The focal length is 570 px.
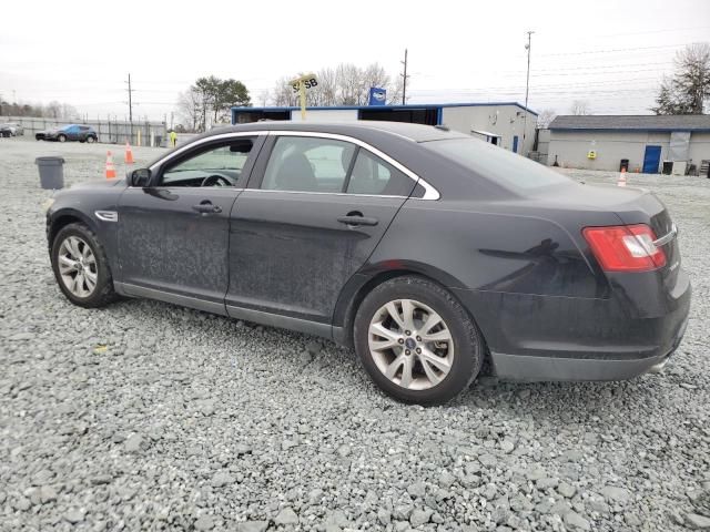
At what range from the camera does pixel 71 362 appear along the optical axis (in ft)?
12.2

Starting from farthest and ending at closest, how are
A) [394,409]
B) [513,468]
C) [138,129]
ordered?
[138,129] → [394,409] → [513,468]

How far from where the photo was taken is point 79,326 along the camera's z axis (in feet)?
14.3

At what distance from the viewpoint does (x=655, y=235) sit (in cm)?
290

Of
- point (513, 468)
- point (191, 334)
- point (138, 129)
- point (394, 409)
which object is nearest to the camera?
point (513, 468)

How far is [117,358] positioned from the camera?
12.6 ft

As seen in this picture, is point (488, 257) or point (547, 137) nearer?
point (488, 257)

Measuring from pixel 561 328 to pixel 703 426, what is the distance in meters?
1.07

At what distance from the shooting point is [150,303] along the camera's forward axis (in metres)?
4.95

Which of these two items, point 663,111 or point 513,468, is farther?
point 663,111

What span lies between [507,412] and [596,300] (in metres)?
0.87

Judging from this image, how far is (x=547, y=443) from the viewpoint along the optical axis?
2932 mm

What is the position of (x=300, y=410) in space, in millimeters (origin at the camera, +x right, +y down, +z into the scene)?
(-308, 811, 3211)

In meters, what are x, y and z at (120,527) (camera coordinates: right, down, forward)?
(-0.93, 1.04, 2.27)

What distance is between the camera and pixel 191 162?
14.0 ft

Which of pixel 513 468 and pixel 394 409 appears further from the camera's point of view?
pixel 394 409

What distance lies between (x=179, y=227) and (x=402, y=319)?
71.7 inches

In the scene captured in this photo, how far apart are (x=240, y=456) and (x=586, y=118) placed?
51097 mm

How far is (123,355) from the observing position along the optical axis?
3887mm

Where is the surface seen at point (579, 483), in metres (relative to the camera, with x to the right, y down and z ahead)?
(1.02, 0.99, 2.60)

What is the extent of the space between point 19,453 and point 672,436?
10.7 ft

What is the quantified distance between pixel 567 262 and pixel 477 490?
3.77 ft

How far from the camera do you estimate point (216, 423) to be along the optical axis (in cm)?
304
